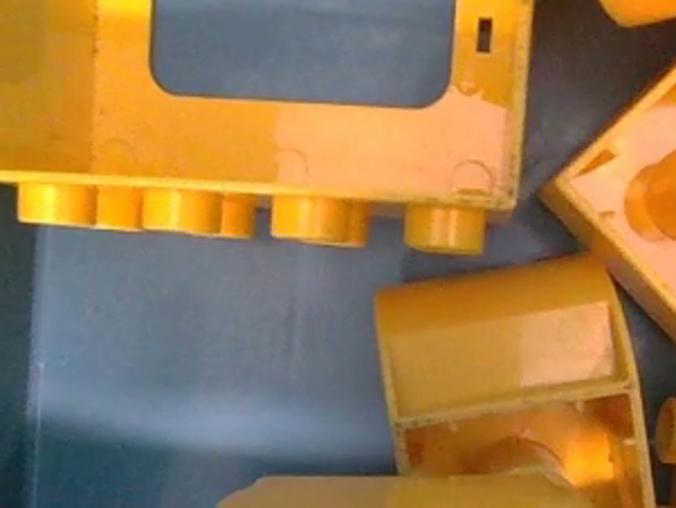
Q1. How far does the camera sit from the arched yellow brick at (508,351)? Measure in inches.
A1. About 4.3 inches from the camera.

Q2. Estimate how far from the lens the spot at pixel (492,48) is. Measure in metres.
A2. Maybe 0.125 metres.

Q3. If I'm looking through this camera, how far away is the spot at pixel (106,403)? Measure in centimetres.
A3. Estimated at 13.6 centimetres.

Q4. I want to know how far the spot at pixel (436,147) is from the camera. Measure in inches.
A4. That's 5.0 inches.

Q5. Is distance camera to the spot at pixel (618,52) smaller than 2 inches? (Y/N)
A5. N.

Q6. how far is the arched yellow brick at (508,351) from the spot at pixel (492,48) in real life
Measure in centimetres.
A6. Straight line: 4.3 centimetres.

